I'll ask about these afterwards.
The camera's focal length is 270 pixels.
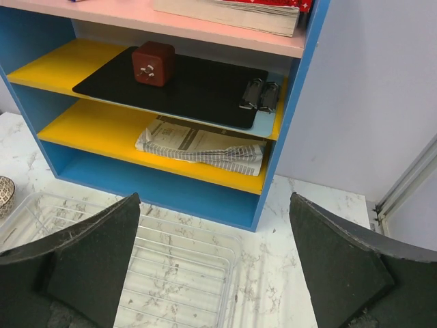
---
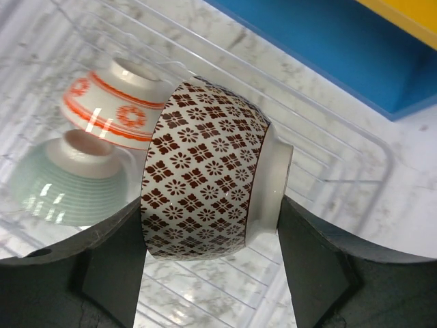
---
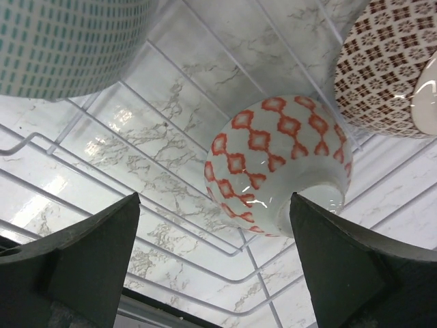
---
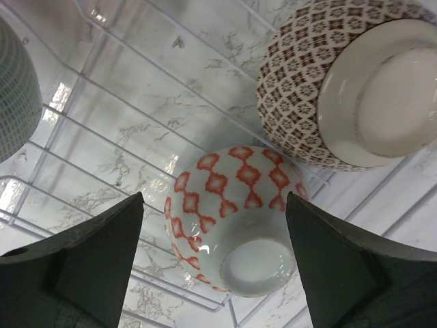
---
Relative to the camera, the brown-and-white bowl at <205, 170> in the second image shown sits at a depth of 12 cm.
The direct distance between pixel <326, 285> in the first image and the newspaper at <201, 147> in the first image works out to 46 cm.
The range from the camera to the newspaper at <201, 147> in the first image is 55 cm.
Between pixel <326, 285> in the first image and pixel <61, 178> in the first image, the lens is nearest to pixel <326, 285> in the first image.
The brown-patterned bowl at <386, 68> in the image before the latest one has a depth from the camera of 15 cm.
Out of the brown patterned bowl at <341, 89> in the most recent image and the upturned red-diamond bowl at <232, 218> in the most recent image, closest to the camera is the brown patterned bowl.
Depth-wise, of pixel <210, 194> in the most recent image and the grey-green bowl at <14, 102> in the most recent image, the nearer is the grey-green bowl at <14, 102> in the most recent image.
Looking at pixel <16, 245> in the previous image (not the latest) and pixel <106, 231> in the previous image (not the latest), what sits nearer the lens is pixel <106, 231> in the previous image (not the latest).
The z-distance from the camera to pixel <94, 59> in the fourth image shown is 18 cm.
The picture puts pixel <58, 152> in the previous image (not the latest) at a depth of 20 cm.
